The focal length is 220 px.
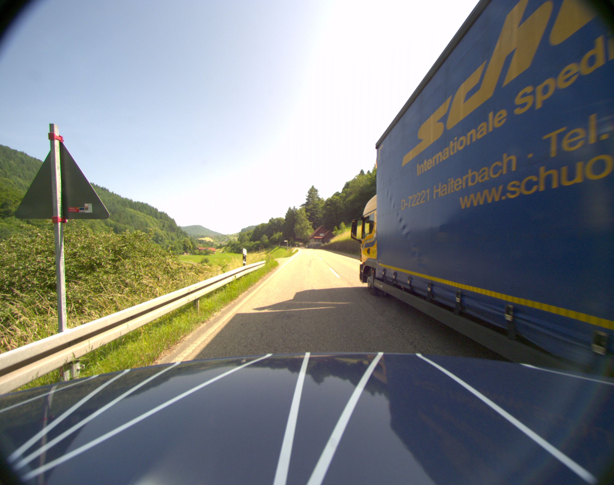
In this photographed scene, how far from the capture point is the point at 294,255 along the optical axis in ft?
99.2

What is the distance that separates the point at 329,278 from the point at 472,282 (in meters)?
8.21

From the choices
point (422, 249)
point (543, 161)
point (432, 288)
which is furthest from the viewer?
point (422, 249)

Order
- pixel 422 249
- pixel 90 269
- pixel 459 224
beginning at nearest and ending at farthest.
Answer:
pixel 459 224 < pixel 422 249 < pixel 90 269

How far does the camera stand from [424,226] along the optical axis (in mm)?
3136

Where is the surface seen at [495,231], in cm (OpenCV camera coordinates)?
(170, -12, 196)

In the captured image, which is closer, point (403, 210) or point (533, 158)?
point (533, 158)

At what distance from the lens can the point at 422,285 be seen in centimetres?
324

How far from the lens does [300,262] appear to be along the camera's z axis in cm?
1946

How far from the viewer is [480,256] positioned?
2131mm

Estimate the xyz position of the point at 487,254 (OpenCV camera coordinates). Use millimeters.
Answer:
(1702, 94, 2051)

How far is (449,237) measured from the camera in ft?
8.46

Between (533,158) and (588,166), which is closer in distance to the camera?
(588,166)

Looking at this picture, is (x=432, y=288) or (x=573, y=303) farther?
(x=432, y=288)

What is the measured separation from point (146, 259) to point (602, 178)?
426 inches

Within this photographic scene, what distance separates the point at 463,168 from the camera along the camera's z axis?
93.5 inches

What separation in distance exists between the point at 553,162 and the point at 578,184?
0.24 meters

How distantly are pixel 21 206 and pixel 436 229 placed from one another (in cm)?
432

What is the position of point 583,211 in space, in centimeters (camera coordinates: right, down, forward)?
(173, -21, 136)

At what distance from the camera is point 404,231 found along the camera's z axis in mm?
3746

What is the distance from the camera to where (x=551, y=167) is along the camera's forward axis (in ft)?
4.95

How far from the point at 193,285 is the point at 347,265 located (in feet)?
39.8

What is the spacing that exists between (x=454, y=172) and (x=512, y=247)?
110 centimetres
